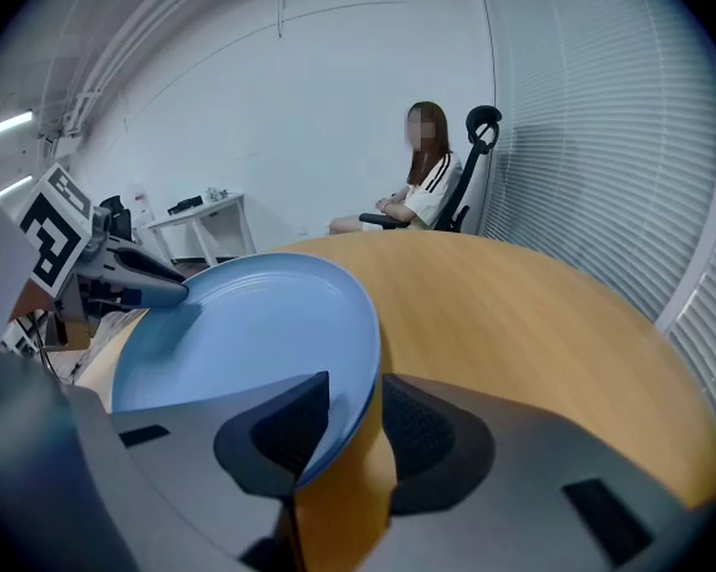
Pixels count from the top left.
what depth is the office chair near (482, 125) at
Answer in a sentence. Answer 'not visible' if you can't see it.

In this image, the depth of the office chair near (482, 125) is roughly 65.5 centimeters.

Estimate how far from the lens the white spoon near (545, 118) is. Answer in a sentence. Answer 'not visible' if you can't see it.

not visible

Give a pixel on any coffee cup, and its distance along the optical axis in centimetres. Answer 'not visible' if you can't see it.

not visible

